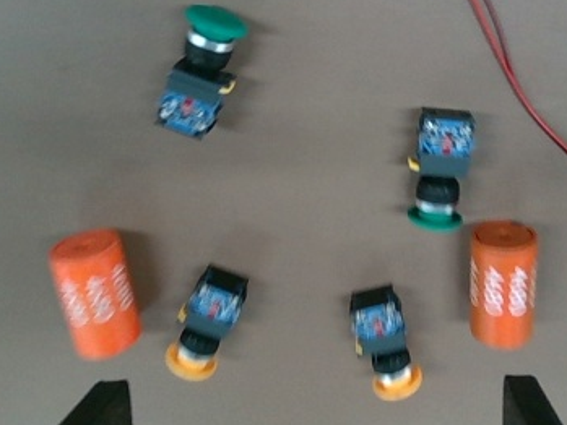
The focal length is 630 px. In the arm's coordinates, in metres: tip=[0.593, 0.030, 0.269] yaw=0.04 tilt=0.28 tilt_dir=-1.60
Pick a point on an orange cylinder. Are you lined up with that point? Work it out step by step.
Orange cylinder: pixel (86, 261)
Spot straight below the gripper: (352, 98)
Error right in the picture: about -0.182 m
Error up in the picture: about -0.101 m
Picture right, in the arm's axes = (cos(yaw), sin(yaw)) = (cos(0.04), sin(0.04)) = (0.999, 0.040)
Picture up, in the arm's axes = (-sin(yaw), cos(yaw)) = (-0.040, 0.999)
Move = error right * picture right + error up * picture up = -0.182 * (0.999, 0.040) + (-0.101) * (-0.040, 0.999) = (-0.178, -0.108) m
New position = tip + move = (0.593, 0.030) + (-0.178, -0.108) = (0.415, -0.078) m
Length of the move = sqrt((-0.178)^2 + (-0.108)^2) = 0.208 m
Lined up (within 0.02 m)? 0.208 >= 0.02, so no
